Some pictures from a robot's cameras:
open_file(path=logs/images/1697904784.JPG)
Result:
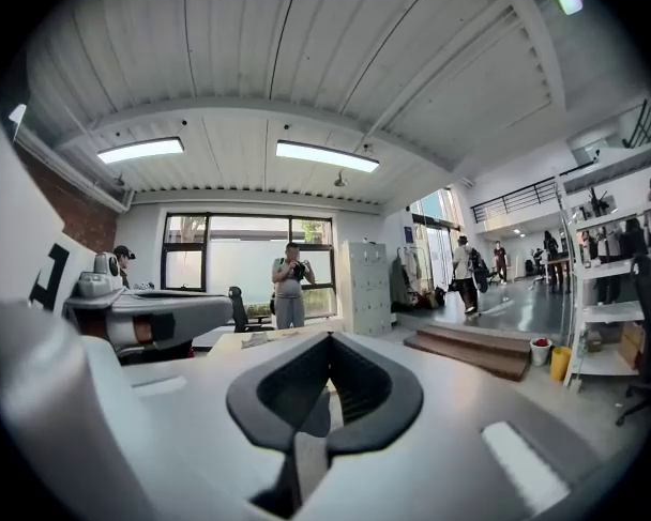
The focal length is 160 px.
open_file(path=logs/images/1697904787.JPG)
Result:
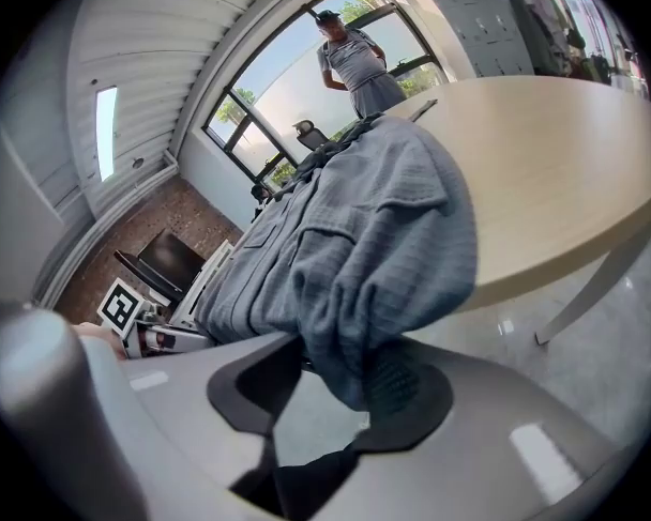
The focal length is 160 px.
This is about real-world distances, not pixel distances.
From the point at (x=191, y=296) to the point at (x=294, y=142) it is 8.1 ft.
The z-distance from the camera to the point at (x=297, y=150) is 7.4 ft.
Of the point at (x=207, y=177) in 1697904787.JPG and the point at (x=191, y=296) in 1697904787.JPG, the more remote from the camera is the point at (x=207, y=177) in 1697904787.JPG.
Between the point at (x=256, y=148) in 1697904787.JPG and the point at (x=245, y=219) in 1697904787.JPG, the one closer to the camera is the point at (x=256, y=148) in 1697904787.JPG.
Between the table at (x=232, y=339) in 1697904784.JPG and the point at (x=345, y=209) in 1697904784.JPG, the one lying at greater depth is the point at (x=345, y=209) in 1697904784.JPG.
